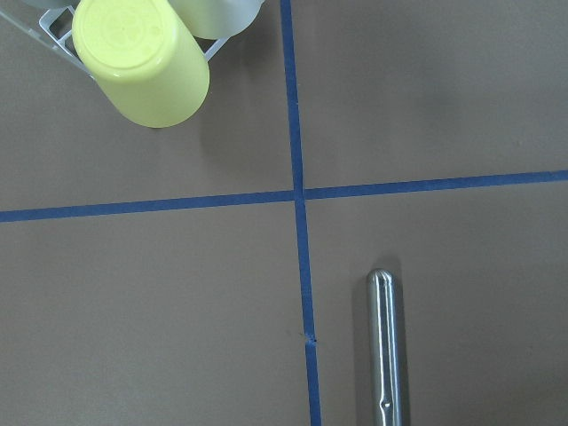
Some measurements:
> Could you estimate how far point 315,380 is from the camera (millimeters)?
386 mm or so.
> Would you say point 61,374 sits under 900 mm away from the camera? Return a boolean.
True
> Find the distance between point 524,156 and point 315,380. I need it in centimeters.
Around 28.4 cm, point to point.
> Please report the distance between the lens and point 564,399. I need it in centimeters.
About 38.6 cm from the camera.
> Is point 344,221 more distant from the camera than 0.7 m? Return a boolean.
False
